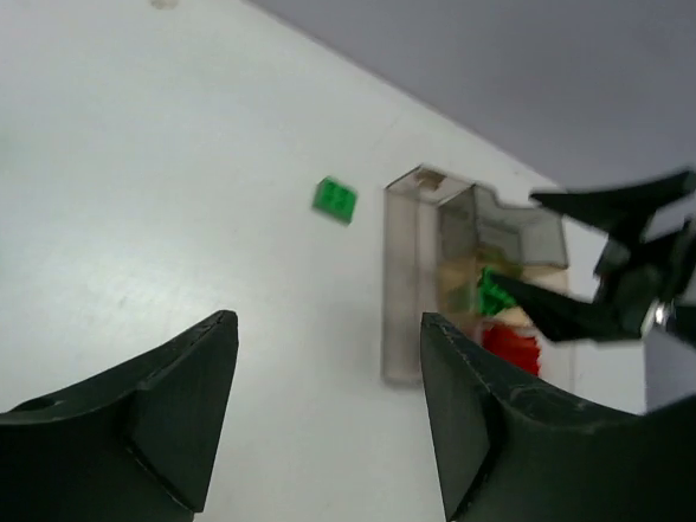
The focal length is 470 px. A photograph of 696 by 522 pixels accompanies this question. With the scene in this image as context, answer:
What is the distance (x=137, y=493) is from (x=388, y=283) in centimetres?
45.5

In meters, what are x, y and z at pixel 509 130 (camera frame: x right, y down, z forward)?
(0.222, -0.179, 0.642)

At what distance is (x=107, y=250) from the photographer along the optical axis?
38.6 centimetres

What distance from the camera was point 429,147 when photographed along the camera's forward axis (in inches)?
23.75

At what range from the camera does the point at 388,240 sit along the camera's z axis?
1.768 feet

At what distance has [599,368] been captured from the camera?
690 millimetres

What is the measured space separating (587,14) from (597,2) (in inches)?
0.53

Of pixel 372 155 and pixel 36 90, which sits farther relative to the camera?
pixel 372 155

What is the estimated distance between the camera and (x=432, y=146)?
0.61m

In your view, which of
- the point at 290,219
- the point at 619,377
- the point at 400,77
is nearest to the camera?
the point at 290,219

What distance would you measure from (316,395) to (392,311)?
5.07 inches

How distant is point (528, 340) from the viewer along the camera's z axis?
566 millimetres

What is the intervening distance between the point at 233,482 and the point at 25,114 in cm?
35.4

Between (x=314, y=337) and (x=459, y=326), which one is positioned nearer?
(x=314, y=337)

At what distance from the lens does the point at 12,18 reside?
0.39 metres

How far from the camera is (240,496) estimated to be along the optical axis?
0.40 meters

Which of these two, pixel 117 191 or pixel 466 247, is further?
pixel 466 247

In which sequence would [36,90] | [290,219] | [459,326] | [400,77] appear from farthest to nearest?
[400,77] → [459,326] → [290,219] → [36,90]

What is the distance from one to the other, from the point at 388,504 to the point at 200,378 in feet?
1.39

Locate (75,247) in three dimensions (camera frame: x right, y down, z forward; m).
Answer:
(-0.222, -0.011, 0.374)

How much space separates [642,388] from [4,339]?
2.753 feet

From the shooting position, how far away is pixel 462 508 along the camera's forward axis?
9.5cm

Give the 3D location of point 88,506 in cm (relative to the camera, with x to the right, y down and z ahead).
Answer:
(-3.7, 3.5, 6.5)
